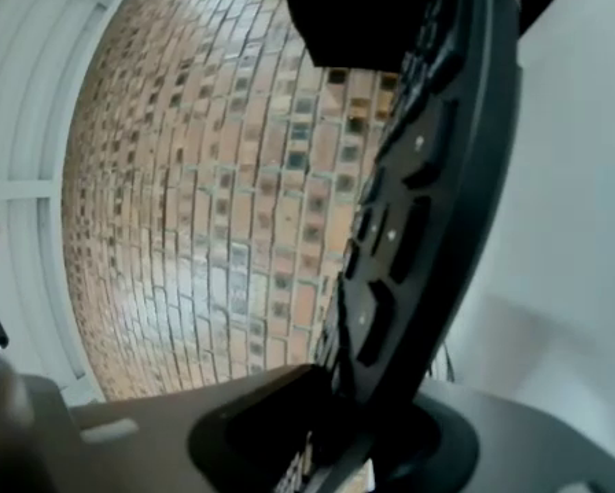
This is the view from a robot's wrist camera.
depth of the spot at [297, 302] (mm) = 487
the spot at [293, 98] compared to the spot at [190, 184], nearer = spot at [293, 98]
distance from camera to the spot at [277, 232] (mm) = 480
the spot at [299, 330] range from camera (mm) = 495
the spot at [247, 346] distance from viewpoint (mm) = 542
